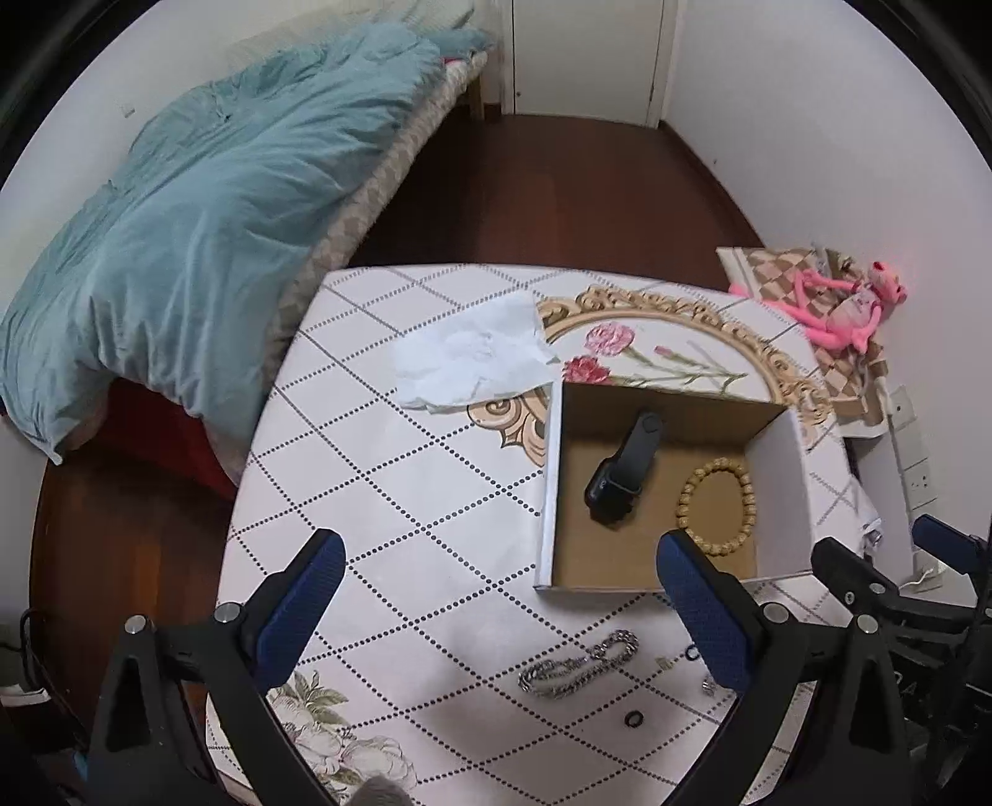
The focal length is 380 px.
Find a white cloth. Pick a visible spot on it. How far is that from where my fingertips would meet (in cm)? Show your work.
Where the fingertips would meet: pixel (497, 520), depth ≈ 13.1 cm
White cloth: pixel (490, 351), depth ≈ 30.9 cm
Forward = object depth − fingertip depth = 30.9 − 13.1 = 17.8 cm
Right of the fingertips ≈ -0.6 cm
Down from the fingertips ≈ -9.2 cm
Distance = √(forward² + right² + down²) = √(17.8² + (-0.6)² + (-9.2)²) = 20.0 cm
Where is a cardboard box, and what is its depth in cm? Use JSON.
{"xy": [583, 555], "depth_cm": 24.0}
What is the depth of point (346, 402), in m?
0.301
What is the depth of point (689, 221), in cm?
114.2
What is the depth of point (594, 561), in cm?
23.9
